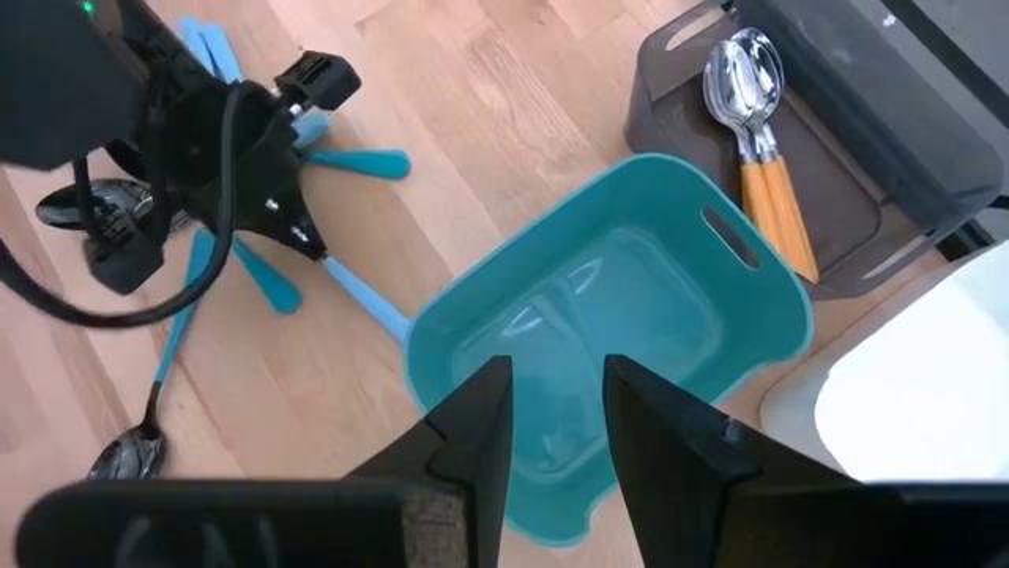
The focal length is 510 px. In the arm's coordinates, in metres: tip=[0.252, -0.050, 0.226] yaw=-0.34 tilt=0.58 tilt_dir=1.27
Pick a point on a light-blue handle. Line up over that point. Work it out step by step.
Light-blue handle: pixel (372, 163)
Going straight down, the gripper lands at: (534, 395)
Gap right in the image ≈ -0.118 m
Gap up in the image ≈ 0.167 m
Image right, in the arm's axes = (cos(yaw), sin(yaw)) = (cos(-0.34), sin(-0.34)) = (0.943, -0.333)
Image up, in the arm's axes = (-sin(yaw), cos(yaw)) = (0.333, 0.943)
Move = gap right · image right + gap up · image up = -0.118 · (0.943, -0.333) + 0.167 · (0.333, 0.943) = (-0.056, 0.197) m
Goal = tip + move = (0.252, -0.050) + (-0.056, 0.197) = (0.196, 0.147) m
Length of the move = √((-0.056)² + 0.197²) = 0.205 m
Lined up already (within 0.02 m)? 0.205 ≥ 0.02, so no
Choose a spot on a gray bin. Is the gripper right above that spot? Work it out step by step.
Gray bin: pixel (891, 136)
Going straight down, the gripper lands at: (534, 395)
Gap right in the image ≈ 0.242 m
Gap up in the image ≈ 0.168 m
Image right, in the arm's axes = (cos(yaw), sin(yaw)) = (cos(-0.34), sin(-0.34)) = (0.943, -0.333)
Image up, in the arm's axes = (-sin(yaw), cos(yaw)) = (0.333, 0.943)
Move = gap right · image right + gap up · image up = 0.242 · (0.943, -0.333) + 0.168 · (0.333, 0.943) = (0.284, 0.078) m
Goal = tip + move = (0.252, -0.050) + (0.284, 0.078) = (0.536, 0.028) m
Length of the move = √(0.284² + 0.078²) = 0.295 m
Lined up (within 0.02 m)? 0.295 ≥ 0.02, so no
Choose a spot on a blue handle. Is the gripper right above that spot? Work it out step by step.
Blue handle: pixel (281, 292)
Going straight down, the gripper lands at: (534, 395)
Gap right in the image ≈ -0.176 m
Gap up in the image ≈ 0.070 m
Image right, in the arm's axes = (cos(yaw), sin(yaw)) = (cos(-0.34), sin(-0.34)) = (0.943, -0.333)
Image up, in the arm's axes = (-sin(yaw), cos(yaw)) = (0.333, 0.943)
Move = gap right · image right + gap up · image up = -0.176 · (0.943, -0.333) + 0.070 · (0.333, 0.943) = (-0.143, 0.125) m
Goal = tip + move = (0.252, -0.050) + (-0.143, 0.125) = (0.109, 0.075) m
Length of the move = √((-0.143)² + 0.125²) = 0.190 m
Lined up (within 0.02 m)? 0.190 ≥ 0.02, so no
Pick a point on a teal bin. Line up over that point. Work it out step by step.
Teal bin: pixel (621, 278)
Going straight down, the gripper lands at: (534, 395)
Gap right in the image ≈ 0.062 m
Gap up in the image ≈ 0.079 m
Image right, in the arm's axes = (cos(yaw), sin(yaw)) = (cos(-0.34), sin(-0.34)) = (0.943, -0.333)
Image up, in the arm's axes = (-sin(yaw), cos(yaw)) = (0.333, 0.943)
Move = gap right · image right + gap up · image up = 0.062 · (0.943, -0.333) + 0.079 · (0.333, 0.943) = (0.085, 0.054) m
Goal = tip + move = (0.252, -0.050) + (0.085, 0.054) = (0.337, 0.004) m
Length of the move = √(0.085² + 0.054²) = 0.101 m
Lined up already (within 0.02 m)? 0.101 ≥ 0.02, so no
